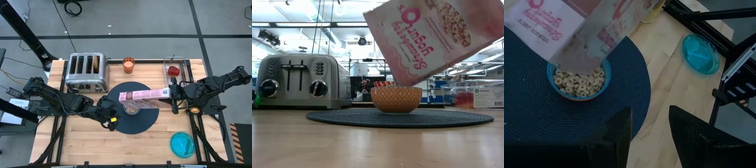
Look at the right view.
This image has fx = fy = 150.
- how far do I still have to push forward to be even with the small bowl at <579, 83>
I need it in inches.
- About 7.3 in
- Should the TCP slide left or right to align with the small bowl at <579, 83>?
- Left
